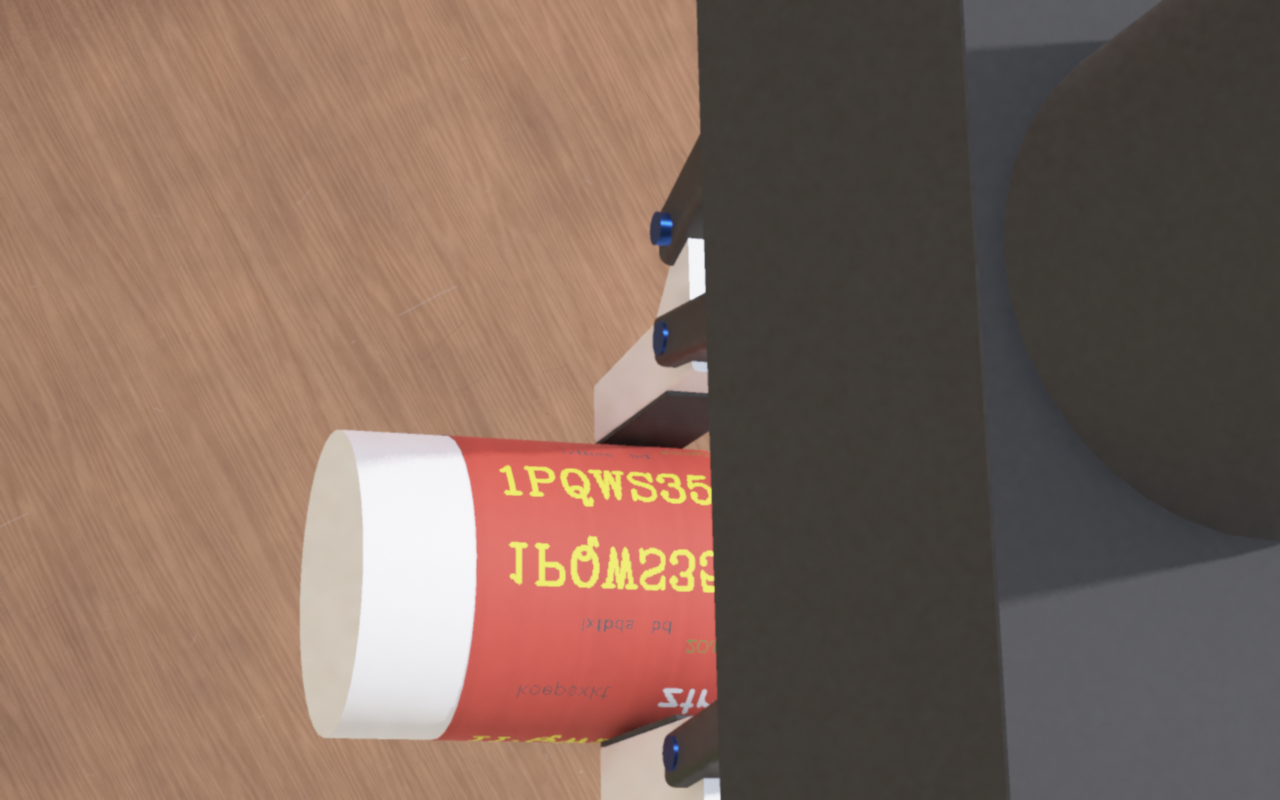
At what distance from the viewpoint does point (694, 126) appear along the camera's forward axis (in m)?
1.316

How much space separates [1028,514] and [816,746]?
40 millimetres

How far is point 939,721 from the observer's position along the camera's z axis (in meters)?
0.199

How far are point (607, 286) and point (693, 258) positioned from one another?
100.2cm

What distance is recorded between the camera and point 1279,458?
17.8 centimetres

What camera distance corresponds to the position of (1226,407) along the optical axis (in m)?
0.177

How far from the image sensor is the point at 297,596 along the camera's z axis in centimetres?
131.6

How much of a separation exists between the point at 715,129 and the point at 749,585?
51 mm

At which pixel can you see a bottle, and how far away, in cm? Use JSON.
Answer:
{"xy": [505, 588], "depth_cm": 31.7}

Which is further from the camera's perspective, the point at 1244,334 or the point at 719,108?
the point at 719,108

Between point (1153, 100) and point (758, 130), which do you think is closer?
point (1153, 100)

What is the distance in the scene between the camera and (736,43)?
0.254 metres

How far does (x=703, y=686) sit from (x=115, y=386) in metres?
1.031

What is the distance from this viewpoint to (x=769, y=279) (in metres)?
0.241

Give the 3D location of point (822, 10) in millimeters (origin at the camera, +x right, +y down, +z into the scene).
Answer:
(17, -37, 232)

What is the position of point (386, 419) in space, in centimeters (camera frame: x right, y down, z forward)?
(-13.8, 1.1, 131.6)

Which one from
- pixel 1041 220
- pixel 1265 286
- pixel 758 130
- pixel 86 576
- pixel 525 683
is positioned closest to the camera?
pixel 1265 286

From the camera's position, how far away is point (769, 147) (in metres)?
0.243
